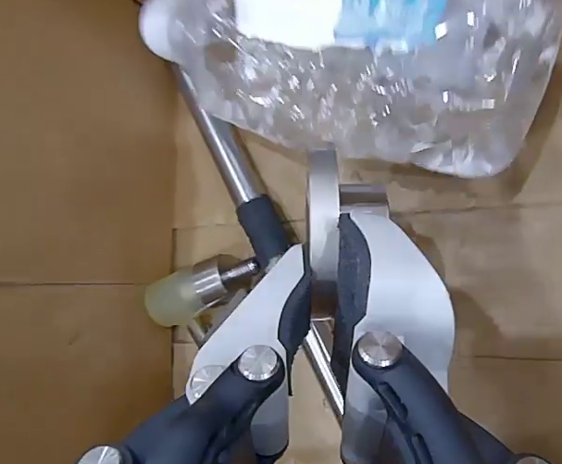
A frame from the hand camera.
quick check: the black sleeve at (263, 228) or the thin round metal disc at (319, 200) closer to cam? It looks like the thin round metal disc is nearer.
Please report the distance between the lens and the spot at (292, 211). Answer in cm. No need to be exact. Roughly 22 cm from the viewpoint.
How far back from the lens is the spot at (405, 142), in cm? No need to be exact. The depth is 17 cm.
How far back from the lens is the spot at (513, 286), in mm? Depth: 167 mm.
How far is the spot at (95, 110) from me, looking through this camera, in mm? Around 205 mm.
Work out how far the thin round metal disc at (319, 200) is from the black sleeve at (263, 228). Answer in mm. roughly 87 mm
